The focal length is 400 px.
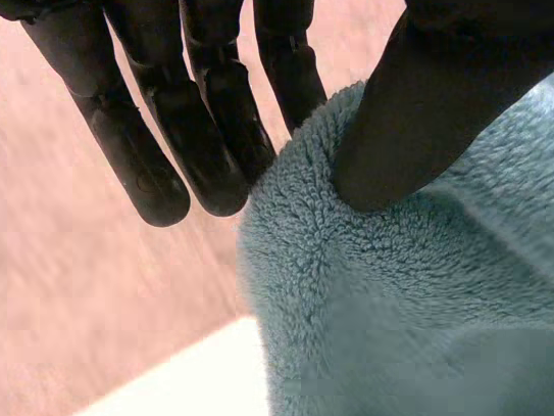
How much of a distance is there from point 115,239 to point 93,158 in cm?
13.1

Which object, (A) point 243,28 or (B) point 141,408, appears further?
(A) point 243,28

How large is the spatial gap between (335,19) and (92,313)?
0.68 meters

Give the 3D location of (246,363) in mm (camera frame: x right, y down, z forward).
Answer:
(-41, 208, 529)

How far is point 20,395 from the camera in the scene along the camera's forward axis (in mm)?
572

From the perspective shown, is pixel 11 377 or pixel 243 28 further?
pixel 243 28

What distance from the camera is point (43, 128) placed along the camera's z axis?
59.4 centimetres

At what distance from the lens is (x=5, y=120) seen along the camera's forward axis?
22.69 inches

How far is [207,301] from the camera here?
0.68 m

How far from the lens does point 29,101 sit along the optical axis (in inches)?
23.14

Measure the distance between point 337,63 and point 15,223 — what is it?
619 mm

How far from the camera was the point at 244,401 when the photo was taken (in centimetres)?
44.8

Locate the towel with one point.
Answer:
(422, 317)

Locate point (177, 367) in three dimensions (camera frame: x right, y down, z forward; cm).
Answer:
(-15.4, 24.6, 60.7)

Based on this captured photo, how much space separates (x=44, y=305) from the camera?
58.7 cm

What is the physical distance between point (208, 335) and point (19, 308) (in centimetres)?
28.9

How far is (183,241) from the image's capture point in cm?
66.5
